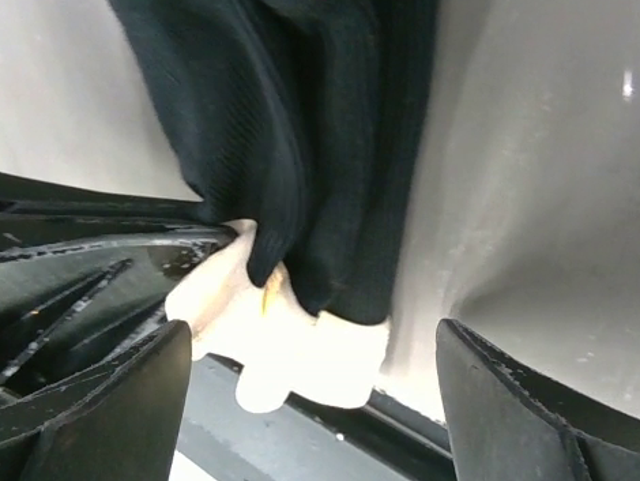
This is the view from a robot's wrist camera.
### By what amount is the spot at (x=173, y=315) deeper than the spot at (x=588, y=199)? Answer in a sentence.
Subtracting the depth of the spot at (x=588, y=199) from that of the spot at (x=173, y=315) gives 4.4 cm.

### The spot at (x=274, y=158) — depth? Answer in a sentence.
The spot at (x=274, y=158) has a depth from the camera of 14.2 cm.

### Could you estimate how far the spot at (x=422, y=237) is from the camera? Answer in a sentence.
From where the picture was taken, the spot at (x=422, y=237) is about 14.3 cm away.

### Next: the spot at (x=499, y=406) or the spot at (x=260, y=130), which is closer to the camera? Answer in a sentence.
Between the spot at (x=499, y=406) and the spot at (x=260, y=130), the one closer to the camera is the spot at (x=499, y=406).

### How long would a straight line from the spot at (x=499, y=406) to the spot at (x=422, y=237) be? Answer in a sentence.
The distance from the spot at (x=499, y=406) to the spot at (x=422, y=237) is 5.7 cm.

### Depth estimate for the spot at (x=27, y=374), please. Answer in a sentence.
In this image, the depth of the spot at (x=27, y=374) is roughly 15.4 cm.

